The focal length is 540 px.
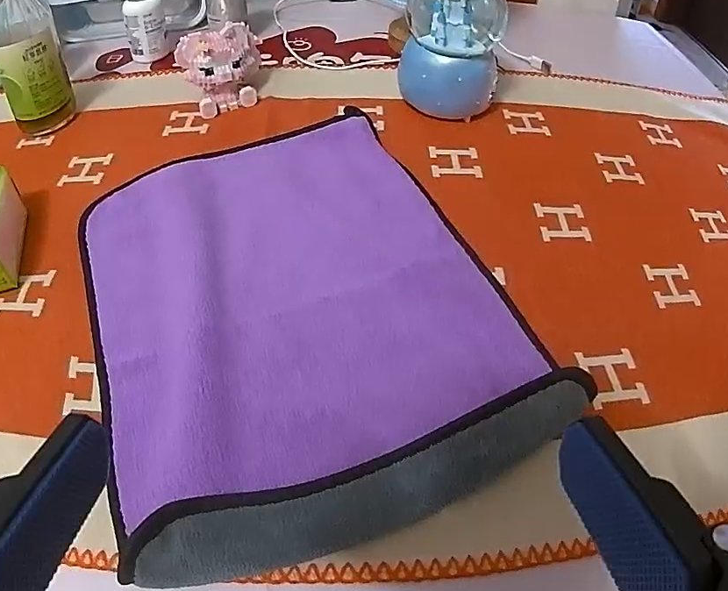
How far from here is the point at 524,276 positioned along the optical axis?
39.7 centimetres

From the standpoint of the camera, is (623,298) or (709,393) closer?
(709,393)

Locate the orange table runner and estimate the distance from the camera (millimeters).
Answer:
(682,236), 434 millimeters

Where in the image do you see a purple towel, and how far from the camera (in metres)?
(296, 304), 0.365 metres

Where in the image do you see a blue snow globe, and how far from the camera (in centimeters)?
(448,43), 47.3 centimeters

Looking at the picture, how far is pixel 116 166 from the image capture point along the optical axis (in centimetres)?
45.8

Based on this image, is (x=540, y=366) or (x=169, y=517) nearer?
(x=169, y=517)

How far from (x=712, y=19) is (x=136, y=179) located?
3319mm

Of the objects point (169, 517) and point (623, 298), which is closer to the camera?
point (169, 517)

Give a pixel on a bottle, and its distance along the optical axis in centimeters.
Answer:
[28,60], 41.7 centimeters

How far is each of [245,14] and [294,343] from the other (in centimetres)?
46.0

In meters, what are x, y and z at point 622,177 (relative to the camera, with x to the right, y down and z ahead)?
(0.256, -0.112, 0.480)

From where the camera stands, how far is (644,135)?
1.742 ft

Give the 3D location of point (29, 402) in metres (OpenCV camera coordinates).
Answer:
(-0.222, 0.075, 0.307)

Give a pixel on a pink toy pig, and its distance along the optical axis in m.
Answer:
(217, 67), 0.479 m

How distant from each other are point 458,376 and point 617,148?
13.36 inches

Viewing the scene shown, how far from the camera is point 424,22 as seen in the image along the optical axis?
46.4 cm

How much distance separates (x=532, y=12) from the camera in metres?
0.736

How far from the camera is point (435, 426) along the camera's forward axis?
31.6 centimetres

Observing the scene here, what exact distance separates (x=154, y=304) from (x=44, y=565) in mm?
295

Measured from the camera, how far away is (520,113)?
1.759 ft

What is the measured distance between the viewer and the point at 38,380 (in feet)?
1.043
